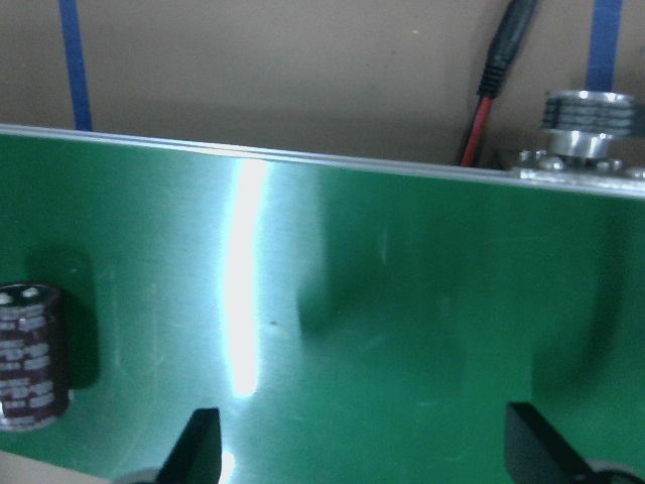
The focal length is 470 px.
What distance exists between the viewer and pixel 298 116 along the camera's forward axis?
21.7cm

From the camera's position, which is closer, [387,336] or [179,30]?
[387,336]

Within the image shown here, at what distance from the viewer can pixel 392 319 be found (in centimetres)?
15.7

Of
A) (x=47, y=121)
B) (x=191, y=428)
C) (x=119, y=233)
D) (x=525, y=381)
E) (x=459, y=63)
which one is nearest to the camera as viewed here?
(x=191, y=428)

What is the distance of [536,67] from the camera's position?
7.49 inches

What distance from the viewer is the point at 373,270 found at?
6.08 inches

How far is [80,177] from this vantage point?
171 mm

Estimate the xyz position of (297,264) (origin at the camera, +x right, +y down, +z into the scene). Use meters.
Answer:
(-0.011, 0.009, 0.160)

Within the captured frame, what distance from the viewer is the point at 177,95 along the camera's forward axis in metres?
0.228

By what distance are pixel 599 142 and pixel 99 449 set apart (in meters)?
0.233

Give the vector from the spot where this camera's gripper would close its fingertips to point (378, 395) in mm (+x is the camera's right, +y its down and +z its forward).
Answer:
(7, -5, 4)

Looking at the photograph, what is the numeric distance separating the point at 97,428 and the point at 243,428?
0.069 metres

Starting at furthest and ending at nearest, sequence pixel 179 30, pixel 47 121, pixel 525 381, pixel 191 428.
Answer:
1. pixel 47 121
2. pixel 179 30
3. pixel 525 381
4. pixel 191 428

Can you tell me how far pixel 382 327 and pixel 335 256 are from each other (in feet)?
0.095

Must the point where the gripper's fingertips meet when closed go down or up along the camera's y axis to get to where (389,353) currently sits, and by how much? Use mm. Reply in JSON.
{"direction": "up", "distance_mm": 21}

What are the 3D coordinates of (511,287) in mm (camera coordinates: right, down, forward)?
(57, 15, 145)

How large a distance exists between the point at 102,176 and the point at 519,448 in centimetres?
16.4

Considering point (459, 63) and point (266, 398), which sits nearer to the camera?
point (266, 398)

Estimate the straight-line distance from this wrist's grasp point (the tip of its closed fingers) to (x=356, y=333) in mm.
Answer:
28

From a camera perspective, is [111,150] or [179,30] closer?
[111,150]

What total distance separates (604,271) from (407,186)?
64 millimetres

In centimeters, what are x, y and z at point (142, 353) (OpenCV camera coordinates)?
(-7.4, 4.5, 18.4)

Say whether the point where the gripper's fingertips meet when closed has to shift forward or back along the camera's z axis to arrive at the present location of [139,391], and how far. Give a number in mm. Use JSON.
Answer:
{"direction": "forward", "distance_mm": 30}

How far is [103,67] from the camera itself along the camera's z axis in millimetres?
233

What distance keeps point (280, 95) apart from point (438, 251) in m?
0.114

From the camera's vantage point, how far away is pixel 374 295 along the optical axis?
0.156 m

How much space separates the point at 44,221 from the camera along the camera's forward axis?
0.179m
